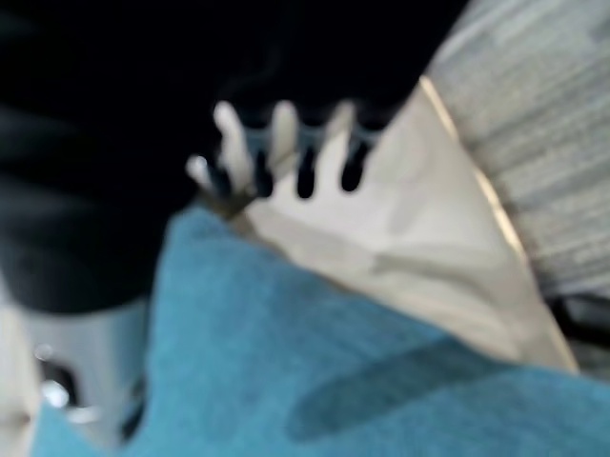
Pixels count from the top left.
Operator: Checking: how far is pixel (295, 369) from my camera right now? In centimetres, please. Round it. Return JSON.
Robot: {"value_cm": 14}
Operator: Next, the distance between pixel (248, 315) and pixel (589, 415). In centimetres, please. Round it. Return JSON.
Robot: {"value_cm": 14}
Operator: Camera-to-pixel (61, 359) range? In centimetres, please. Round it. Return JSON.
Robot: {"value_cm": 6}
Operator: Give the depth of pixel (245, 86) relative to the camera. In centimetres, please. Round it. Return JSON.
Robot: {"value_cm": 6}
Operator: How far off is pixel (356, 343) from whoever took this picture? In centimetres, please. Round it. Return JSON.
Robot: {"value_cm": 14}
